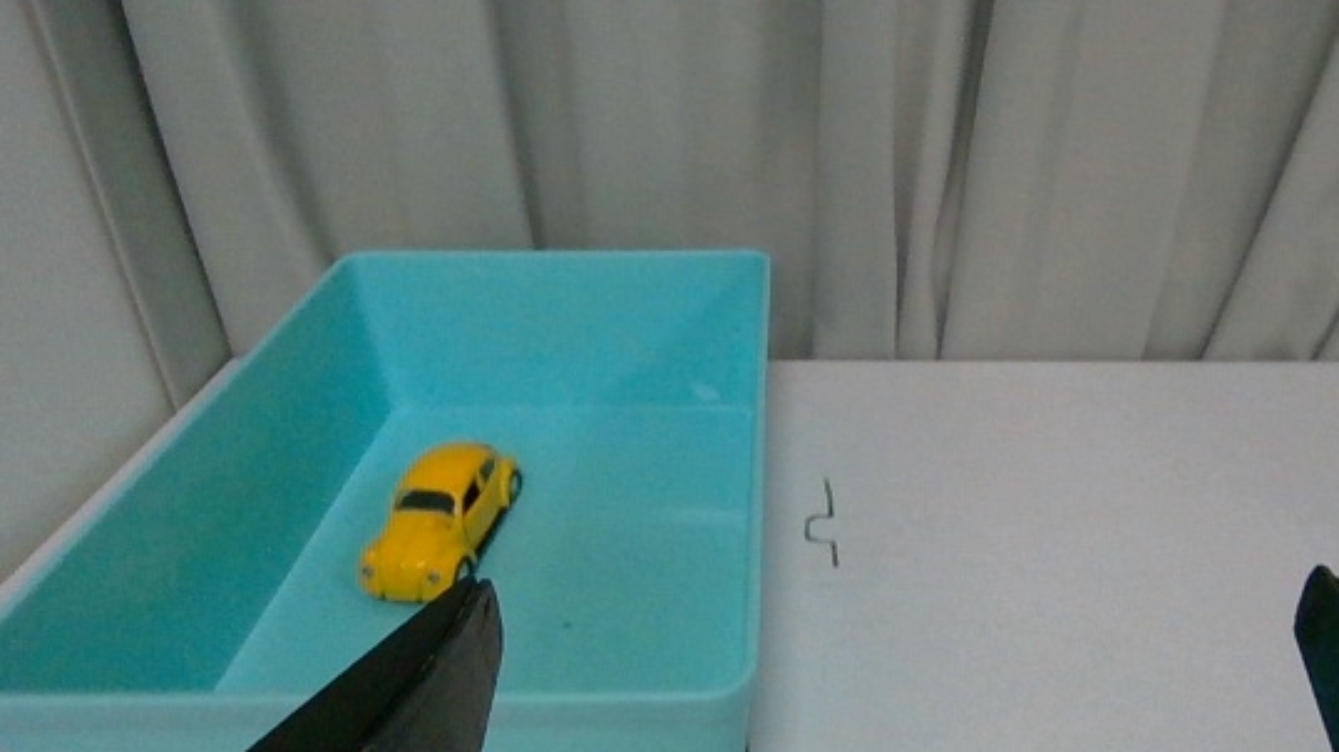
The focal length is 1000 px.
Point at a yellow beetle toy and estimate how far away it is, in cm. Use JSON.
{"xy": [440, 519], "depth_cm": 44.4}
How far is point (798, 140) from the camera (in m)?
0.55
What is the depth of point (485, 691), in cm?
9.6
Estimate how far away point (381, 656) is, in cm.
8.5
